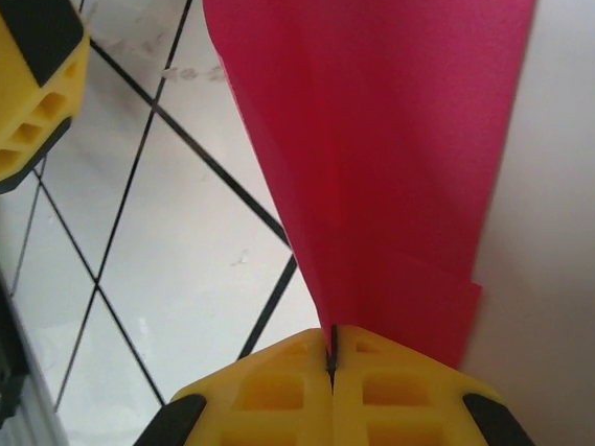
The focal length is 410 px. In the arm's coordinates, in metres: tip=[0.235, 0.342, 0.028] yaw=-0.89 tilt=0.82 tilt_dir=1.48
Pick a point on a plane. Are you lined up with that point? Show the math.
Plane: pixel (387, 133)
Spot straight below the gripper: (375, 335)
Error right in the picture ≈ 0.009 m
Error up in the picture ≈ 0.051 m
Picture right, in the arm's axes = (cos(yaw), sin(yaw)) = (cos(-0.89), sin(-0.89)) = (0.629, -0.777)
Picture up, in the arm's axes = (-sin(yaw), cos(yaw)) = (0.777, 0.629)
Move = error right * picture right + error up * picture up = 0.009 * (0.629, -0.777) + 0.051 * (0.777, 0.629) = (0.045, 0.025) m
Target = tip + move = (0.235, 0.342) + (0.045, 0.025) = (0.280, 0.367) m
Distance to move = sqrt(0.045^2 + 0.025^2) = 0.051 m
Lined up (within 0.02 m)? 0.051 >= 0.02, so no
